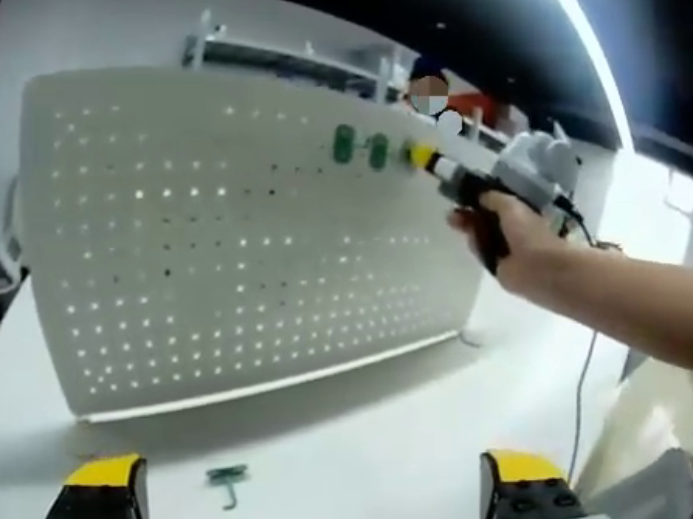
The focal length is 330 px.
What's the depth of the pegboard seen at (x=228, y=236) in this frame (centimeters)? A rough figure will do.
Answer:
Roughly 31 centimetres from the viewpoint.
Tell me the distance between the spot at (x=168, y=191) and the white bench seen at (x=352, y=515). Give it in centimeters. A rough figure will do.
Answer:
Approximately 35 centimetres.
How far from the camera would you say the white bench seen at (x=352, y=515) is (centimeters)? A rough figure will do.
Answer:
It's 25 centimetres away.
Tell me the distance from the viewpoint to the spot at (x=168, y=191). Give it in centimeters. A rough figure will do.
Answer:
It's roughly 26 centimetres from the lens.
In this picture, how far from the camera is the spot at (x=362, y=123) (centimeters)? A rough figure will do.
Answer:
Approximately 35 centimetres.
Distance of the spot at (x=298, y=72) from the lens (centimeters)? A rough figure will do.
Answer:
The depth is 253 centimetres.
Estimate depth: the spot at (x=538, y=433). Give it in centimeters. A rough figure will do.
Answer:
40 centimetres or so.
